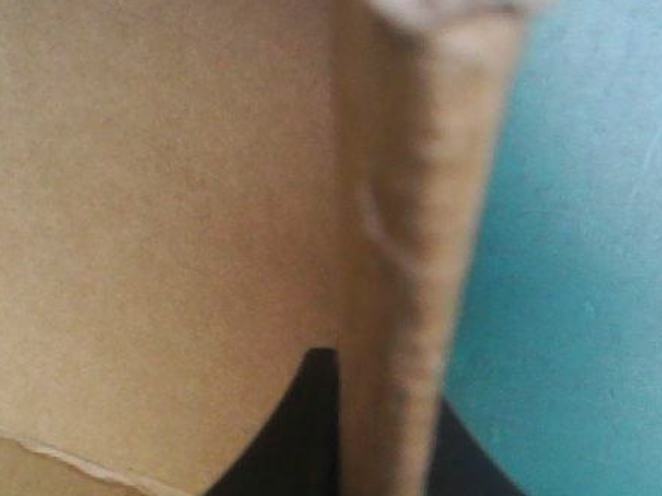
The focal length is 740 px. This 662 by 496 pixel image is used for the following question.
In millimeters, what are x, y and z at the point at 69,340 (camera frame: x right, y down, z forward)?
(-73, 26, 214)

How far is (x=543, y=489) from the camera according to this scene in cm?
19.8

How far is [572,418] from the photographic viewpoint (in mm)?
194

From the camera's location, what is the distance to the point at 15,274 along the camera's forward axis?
0.22 m

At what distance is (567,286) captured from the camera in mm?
190

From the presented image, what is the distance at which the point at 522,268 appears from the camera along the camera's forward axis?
0.629 feet

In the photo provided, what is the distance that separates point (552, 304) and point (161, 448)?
0.11 meters

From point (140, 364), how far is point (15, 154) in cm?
6.8

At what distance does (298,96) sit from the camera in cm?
18.9

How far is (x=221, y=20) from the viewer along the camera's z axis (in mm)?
191

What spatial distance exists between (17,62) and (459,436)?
170mm

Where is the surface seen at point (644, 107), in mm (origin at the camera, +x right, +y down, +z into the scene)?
(77, -35, 180)

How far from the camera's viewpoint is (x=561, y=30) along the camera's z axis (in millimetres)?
183

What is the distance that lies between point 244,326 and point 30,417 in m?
0.07

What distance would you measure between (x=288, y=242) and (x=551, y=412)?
8.2 cm

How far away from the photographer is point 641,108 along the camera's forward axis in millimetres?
180

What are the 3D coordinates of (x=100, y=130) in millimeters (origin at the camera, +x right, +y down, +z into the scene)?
(-63, -32, 203)
